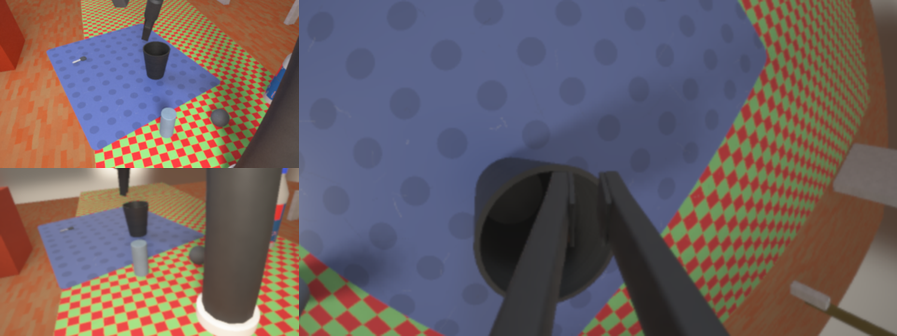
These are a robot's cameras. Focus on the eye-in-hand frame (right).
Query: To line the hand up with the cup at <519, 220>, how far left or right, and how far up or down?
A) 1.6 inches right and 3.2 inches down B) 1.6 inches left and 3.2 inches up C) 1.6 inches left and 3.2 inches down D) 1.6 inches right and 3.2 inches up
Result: C
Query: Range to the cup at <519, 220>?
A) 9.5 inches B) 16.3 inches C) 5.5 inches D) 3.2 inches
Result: A
